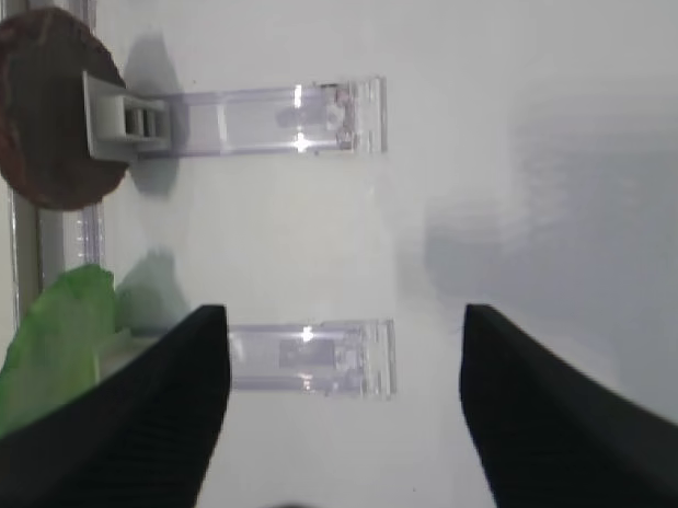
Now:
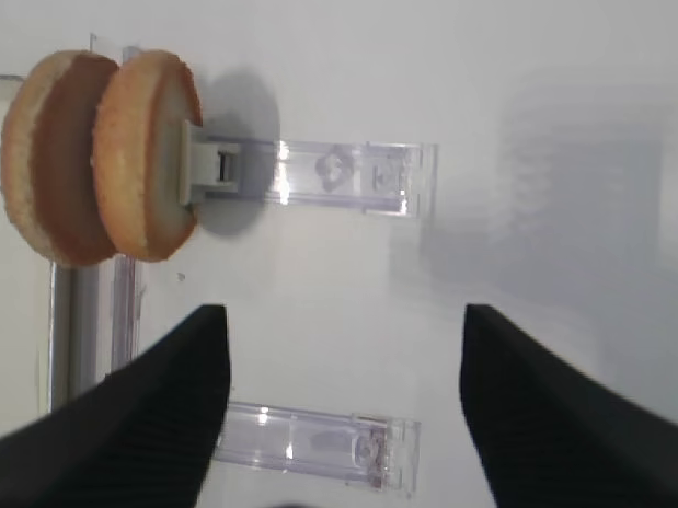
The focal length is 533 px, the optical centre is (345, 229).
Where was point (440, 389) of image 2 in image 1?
[406, 42]
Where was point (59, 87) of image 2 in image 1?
out of view
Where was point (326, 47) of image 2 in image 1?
out of view
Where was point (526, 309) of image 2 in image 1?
out of view
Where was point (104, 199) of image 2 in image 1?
out of view
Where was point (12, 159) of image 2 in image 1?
out of view
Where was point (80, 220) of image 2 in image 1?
out of view
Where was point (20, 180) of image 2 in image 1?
out of view
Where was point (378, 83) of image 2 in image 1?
out of view
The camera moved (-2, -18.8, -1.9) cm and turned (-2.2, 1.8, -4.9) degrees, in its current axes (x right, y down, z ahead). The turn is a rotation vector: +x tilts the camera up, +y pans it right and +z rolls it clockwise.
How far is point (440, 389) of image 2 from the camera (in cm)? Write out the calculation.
Match in image 1: (406, 42)
Lens distortion: small
With the camera's turn undone = (406, 42) rotated by (2.2, -1.8, 4.9) degrees = (407, 25)
Shift in y = 25 − 389 = -364 px
Pixels from centre = 25 − 229 = -204 px
Depth = (focal length × move down − pixels from centre × move ahead) / shift = (533 × (-18.8) − (-204) × (-1.9)) / (-364) = (-10020.4 − 387.6) / (-364) = -10408 / (-364) = 28.6 cm
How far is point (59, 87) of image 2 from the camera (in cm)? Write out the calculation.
Match in image 1: out of view, so can't triangulate
Depth by eye ≈ 21.3 cm
